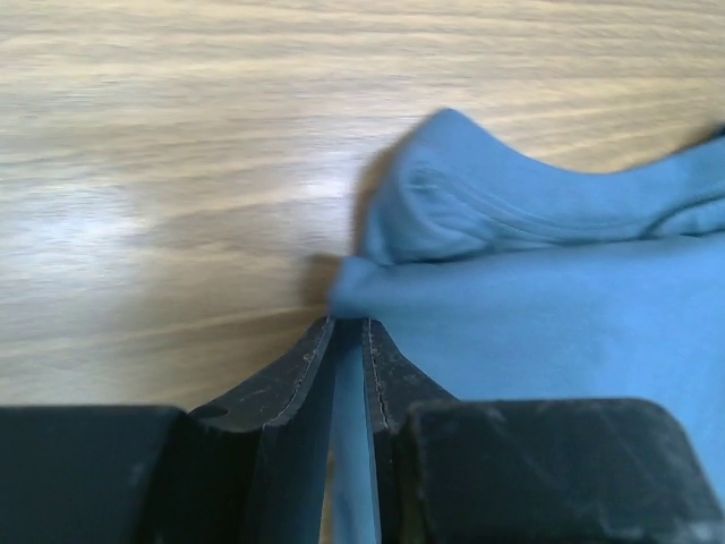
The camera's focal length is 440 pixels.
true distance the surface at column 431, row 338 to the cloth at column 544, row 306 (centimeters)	4.9
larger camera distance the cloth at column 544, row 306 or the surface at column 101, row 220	cloth at column 544, row 306
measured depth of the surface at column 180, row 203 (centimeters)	13.5
